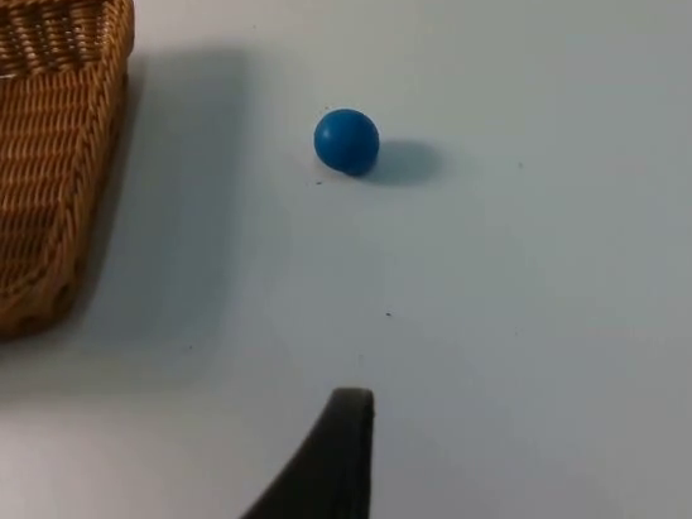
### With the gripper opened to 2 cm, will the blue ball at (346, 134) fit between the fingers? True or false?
false

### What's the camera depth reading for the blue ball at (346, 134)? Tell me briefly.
The camera sees the blue ball at (346, 134) at a depth of 50.2 cm.

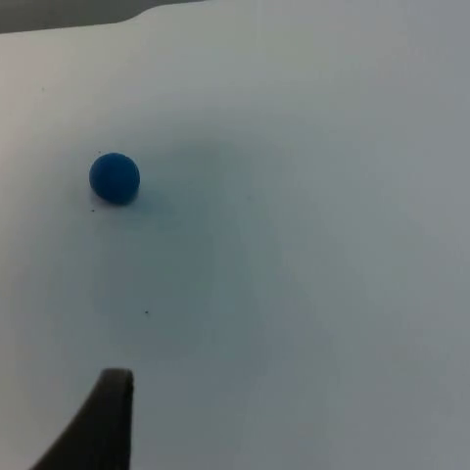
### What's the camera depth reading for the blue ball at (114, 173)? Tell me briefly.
The camera sees the blue ball at (114, 173) at a depth of 50.0 cm.

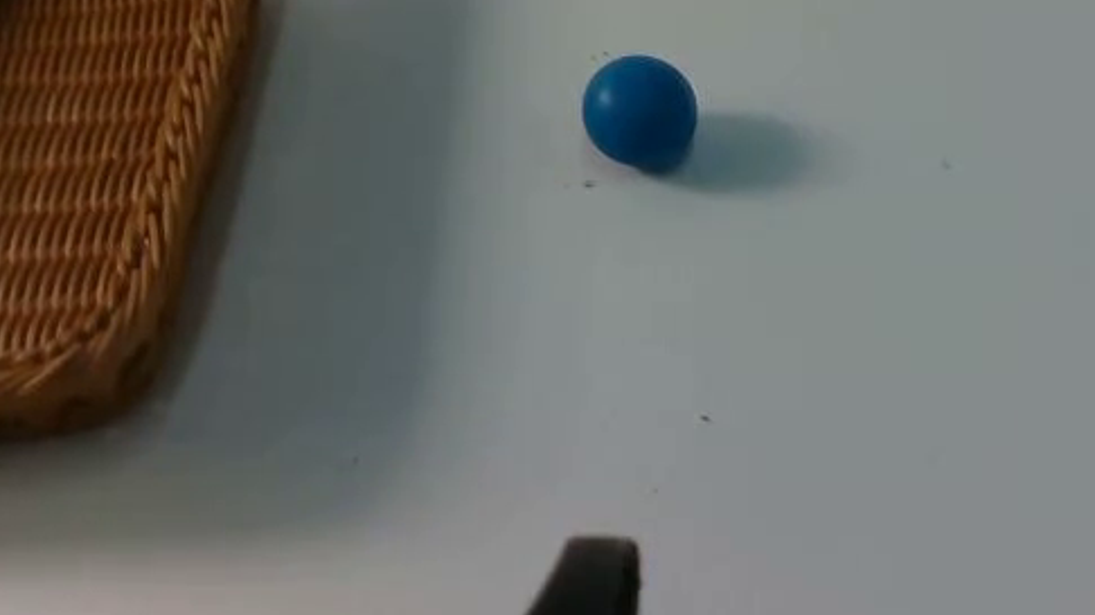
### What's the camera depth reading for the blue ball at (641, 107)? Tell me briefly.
The camera sees the blue ball at (641, 107) at a depth of 50.6 cm.

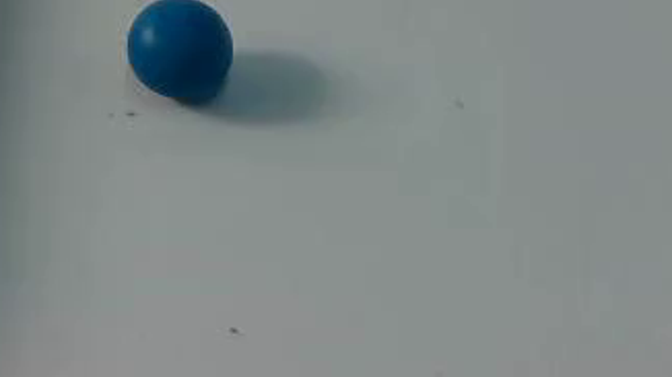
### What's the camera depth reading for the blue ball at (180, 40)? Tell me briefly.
The camera sees the blue ball at (180, 40) at a depth of 50.5 cm.

